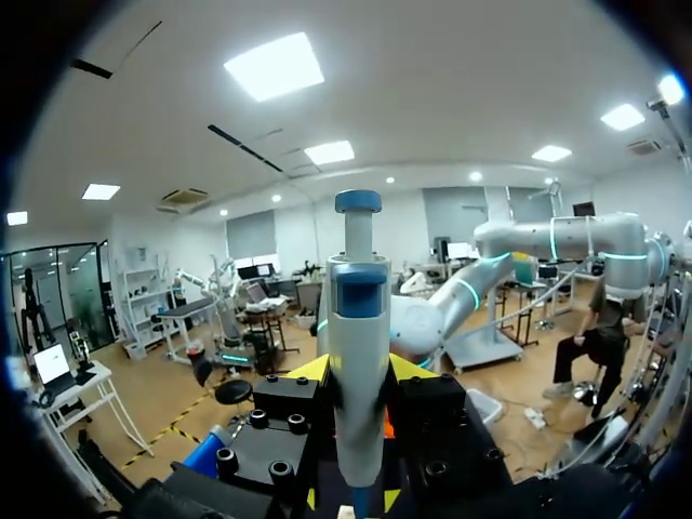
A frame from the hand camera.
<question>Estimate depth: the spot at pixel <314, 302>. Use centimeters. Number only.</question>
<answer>397.5</answer>
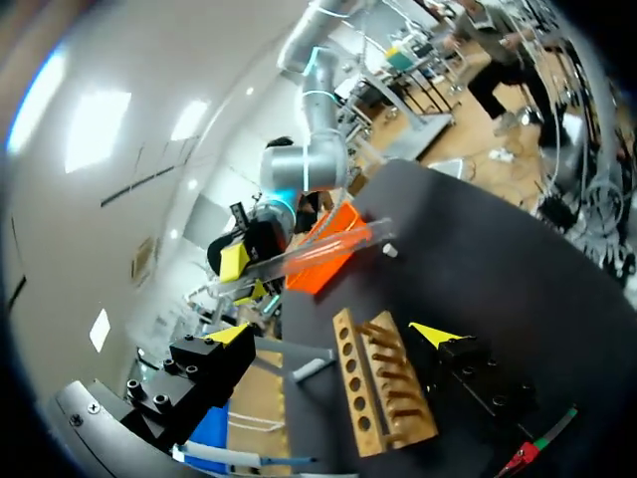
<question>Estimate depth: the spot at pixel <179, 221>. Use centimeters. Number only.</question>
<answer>433.7</answer>
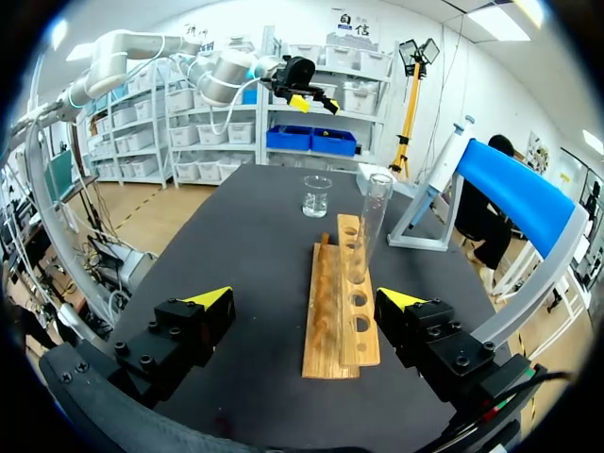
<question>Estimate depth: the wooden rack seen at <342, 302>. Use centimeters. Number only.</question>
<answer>19.5</answer>
